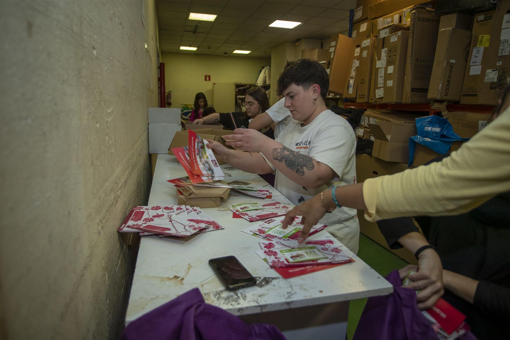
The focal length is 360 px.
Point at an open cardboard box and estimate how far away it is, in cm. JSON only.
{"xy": [202, 134], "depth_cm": 232.2}
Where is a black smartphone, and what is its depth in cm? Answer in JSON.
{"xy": [231, 272], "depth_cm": 102.2}
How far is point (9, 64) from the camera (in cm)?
66.7
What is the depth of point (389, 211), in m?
0.93
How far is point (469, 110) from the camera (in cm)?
237.8
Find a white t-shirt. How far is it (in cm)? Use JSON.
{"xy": [331, 153], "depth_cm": 145.3}
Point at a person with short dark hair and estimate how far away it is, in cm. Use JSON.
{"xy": [304, 148], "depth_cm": 164.4}
